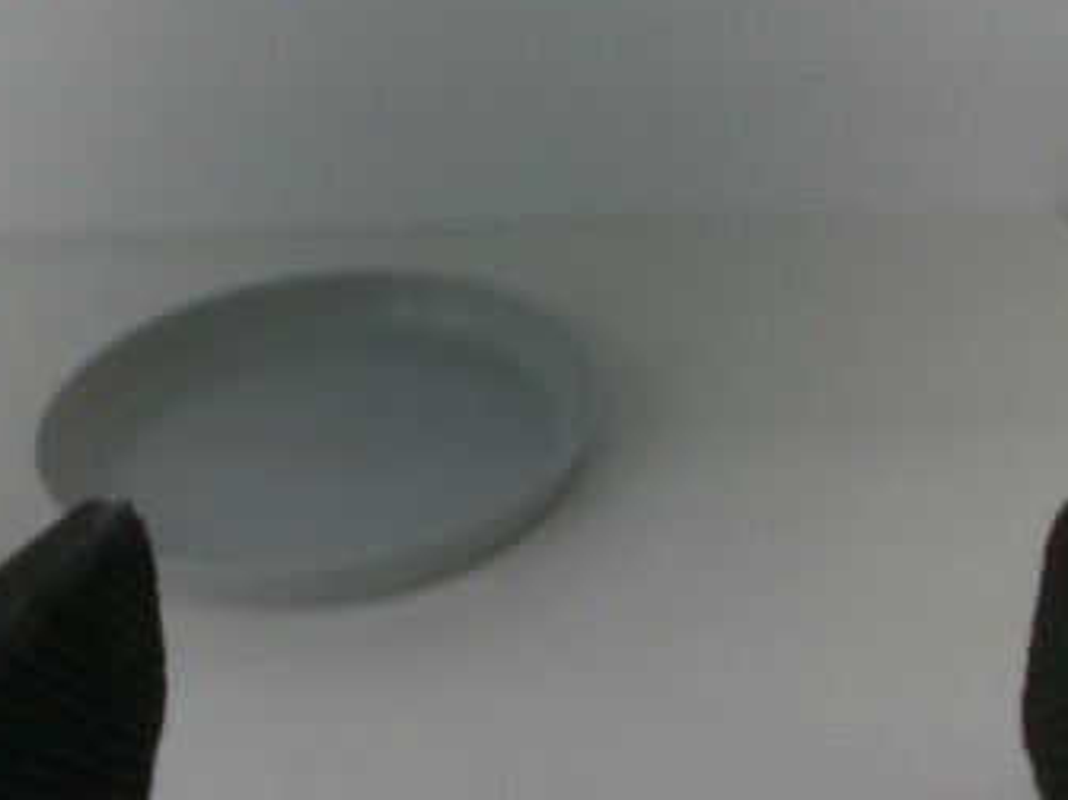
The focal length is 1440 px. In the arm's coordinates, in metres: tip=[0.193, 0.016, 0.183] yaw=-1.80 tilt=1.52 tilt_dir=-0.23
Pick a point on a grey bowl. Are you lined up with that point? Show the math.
Grey bowl: at (326, 428)
Going straight down, the gripper lands: below the picture
Offset right in the picture ≈ -0.077 m
Offset up in the picture ≈ 0.330 m
Picture right, in the arm's axes = (cos(yaw), sin(yaw)) = (cos(-1.80), sin(-1.80)) = (-0.227, -0.974)
Picture up, in the arm's axes = (-sin(yaw), cos(yaw)) = (0.974, -0.227)
Move = offset right · picture right + offset up · picture up = -0.077 · (-0.227, -0.974) + 0.330 · (0.974, -0.227) = (0.339, 0.000) m
Goal = tip + move = (0.193, 0.016) + (0.339, 0.000) = (0.532, 0.016) m
Distance to move = √(0.339² + 0.000²) = 0.339 m
Lined up (within 0.02 m)? 0.339 ≥ 0.02, so no
